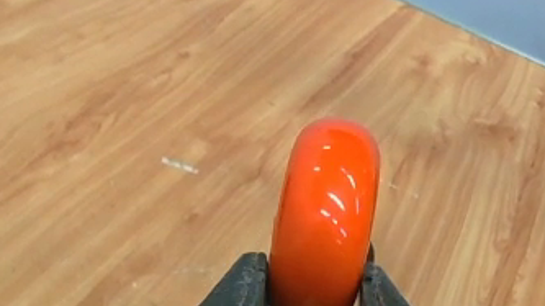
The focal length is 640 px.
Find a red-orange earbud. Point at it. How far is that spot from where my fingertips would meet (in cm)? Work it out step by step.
Where the fingertips would meet: at (311, 273), depth ≈ 14.9 cm
Red-orange earbud: at (326, 205), depth ≈ 12.7 cm
Forward = object depth − fingertip depth = 12.7 − 14.9 = -2.2 cm
Right of the fingertips ≈ 0.3 cm
Down from the fingertips ≈ -1.6 cm
Total distance = √(forward² + right² + down²) = √((-2.2)² + 0.3² + (-1.6)²) = 2.7 cm
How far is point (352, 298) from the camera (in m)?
0.132
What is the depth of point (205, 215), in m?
0.410
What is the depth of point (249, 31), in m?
0.580
